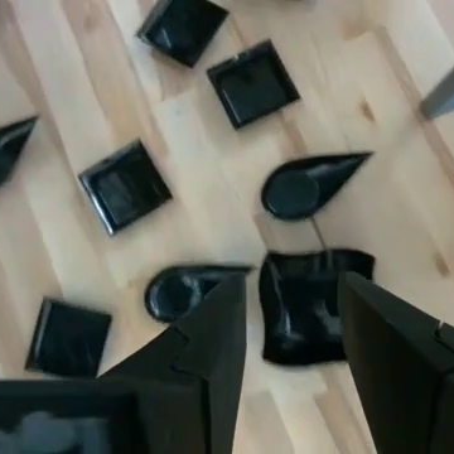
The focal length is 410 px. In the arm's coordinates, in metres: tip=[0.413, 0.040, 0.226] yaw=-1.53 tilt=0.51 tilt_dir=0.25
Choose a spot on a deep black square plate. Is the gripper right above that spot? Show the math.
Deep black square plate: pixel (252, 82)
Spot straight below the gripper: (309, 285)
Error right in the image ≈ -0.046 m
Error up in the image ≈ 0.172 m
Image right, in the arm's axes = (cos(yaw), sin(yaw)) = (cos(-1.53), sin(-1.53)) = (0.041, -0.999)
Image up, in the arm's axes = (-sin(yaw), cos(yaw)) = (0.999, 0.041)
Move = error right * image right + error up * image up = -0.046 * (0.041, -0.999) + 0.172 * (0.999, 0.041) = (0.170, 0.053) m
New position = tip + move = (0.413, 0.040) + (0.170, 0.053) = (0.583, 0.093) m
Distance to move = sqrt(0.170^2 + 0.053^2) = 0.178 m
Lined up (within 0.02 m)? 0.178 >= 0.02, so no
